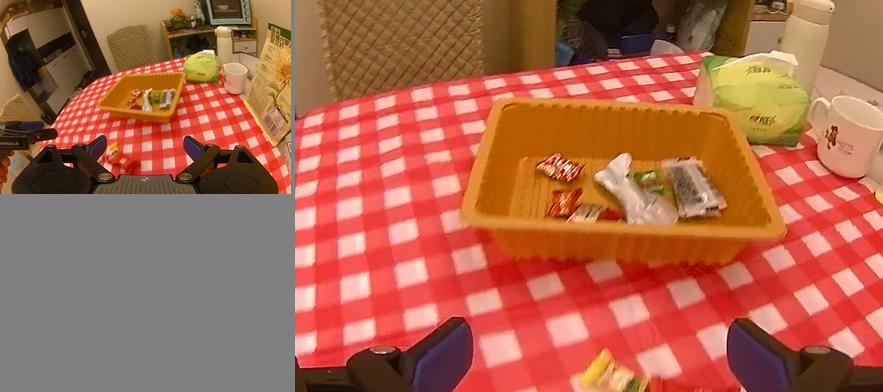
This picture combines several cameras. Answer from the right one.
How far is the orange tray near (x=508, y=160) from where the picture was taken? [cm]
50

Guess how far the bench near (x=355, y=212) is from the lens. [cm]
46

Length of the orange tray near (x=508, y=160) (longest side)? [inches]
11

